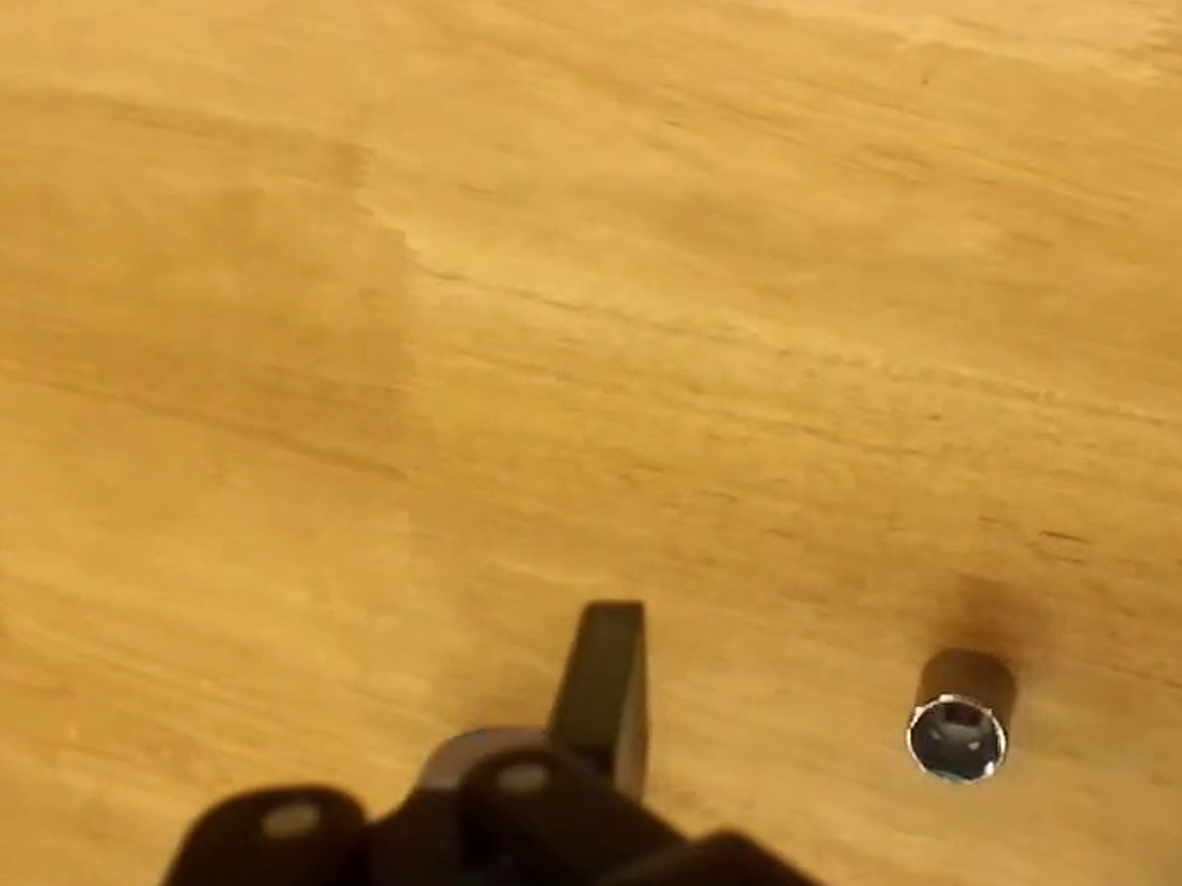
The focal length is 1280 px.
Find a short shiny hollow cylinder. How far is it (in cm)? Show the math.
Pixel: (968, 690)
Opposite edges: (948, 781), (974, 651)
Apparent size = √((974 - 948)² + (781 - 651)²) = 133 px
Actual size ≈ 3.7 cm
Distance = focal length · actual size / apparent size = 1280 · 3.7 / 133 = 35.6 cm
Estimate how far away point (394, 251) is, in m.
0.363
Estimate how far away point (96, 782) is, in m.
0.463
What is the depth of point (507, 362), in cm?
36.6
